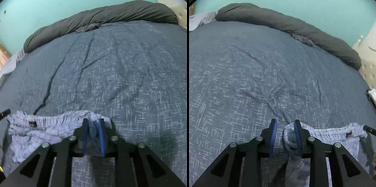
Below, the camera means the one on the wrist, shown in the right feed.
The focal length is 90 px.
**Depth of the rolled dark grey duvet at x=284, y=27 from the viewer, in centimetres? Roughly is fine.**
61

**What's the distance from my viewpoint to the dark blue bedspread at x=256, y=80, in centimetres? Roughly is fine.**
20

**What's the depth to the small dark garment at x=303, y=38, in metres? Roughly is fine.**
0.63

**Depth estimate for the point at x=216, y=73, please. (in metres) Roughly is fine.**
0.17

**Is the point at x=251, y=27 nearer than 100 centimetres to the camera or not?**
yes

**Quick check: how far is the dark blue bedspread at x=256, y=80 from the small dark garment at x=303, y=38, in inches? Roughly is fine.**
26

